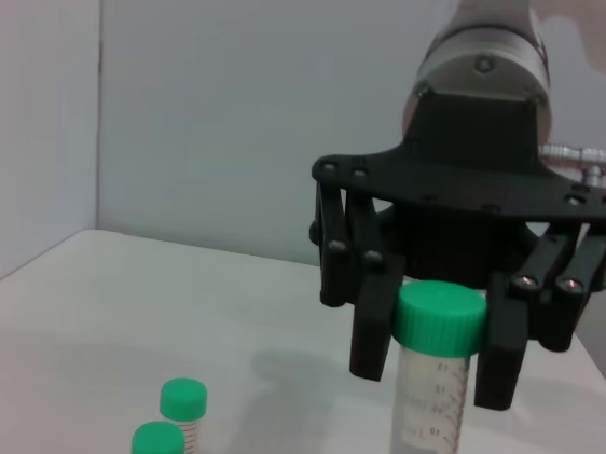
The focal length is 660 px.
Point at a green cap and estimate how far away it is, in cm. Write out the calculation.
Position in the image: (159, 440)
Endpoints: (132, 447), (184, 450)
Apparent span = √((184 − 132)² + (450 − 447)²) = 52 px
Real span ≈ 2.0 cm
Distance from the camera = focal length × real span ÷ apparent span = 660 × 2.0 ÷ 52 = 25.4 cm
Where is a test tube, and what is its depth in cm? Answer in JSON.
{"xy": [444, 352], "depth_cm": 19.8}
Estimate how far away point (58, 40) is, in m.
0.686
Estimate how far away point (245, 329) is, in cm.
63.3
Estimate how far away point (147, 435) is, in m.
0.262
